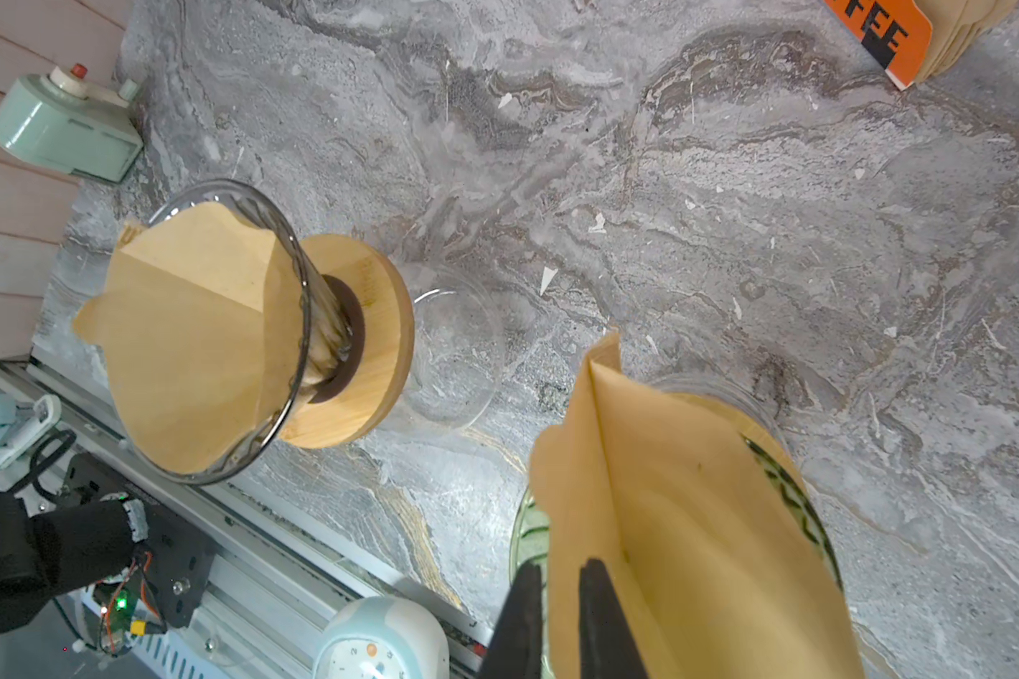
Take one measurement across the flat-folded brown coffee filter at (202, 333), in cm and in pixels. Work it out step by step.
Actual size ≈ 8.9 cm
Edge pixels: (149, 228), (253, 432)
Apparent size = √((253 − 149)² + (432 − 228)²) = 229 px
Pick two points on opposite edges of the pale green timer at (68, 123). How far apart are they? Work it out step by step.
Actual size ≈ 9.1 cm
Edge pixels: (54, 170), (85, 70)
Apparent size = √((85 − 54)² + (170 − 70)²) = 105 px
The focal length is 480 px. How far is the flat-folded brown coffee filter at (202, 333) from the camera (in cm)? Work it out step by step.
Distance = focal length × actual size ÷ apparent size = 480 × 8.9 ÷ 229 = 18.7 cm
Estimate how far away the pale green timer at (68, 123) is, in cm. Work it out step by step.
Distance = focal length × actual size ÷ apparent size = 480 × 9.1 ÷ 105 = 41.6 cm
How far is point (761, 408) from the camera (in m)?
0.28
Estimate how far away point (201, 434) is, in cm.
17.6
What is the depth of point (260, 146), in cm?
43.6
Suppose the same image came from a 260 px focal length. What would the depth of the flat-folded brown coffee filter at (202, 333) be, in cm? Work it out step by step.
Distance = focal length × actual size ÷ apparent size = 260 × 8.9 ÷ 229 = 10.1 cm
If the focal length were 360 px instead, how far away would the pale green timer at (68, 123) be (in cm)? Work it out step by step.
Distance = focal length × actual size ÷ apparent size = 360 × 9.1 ÷ 105 = 31.2 cm
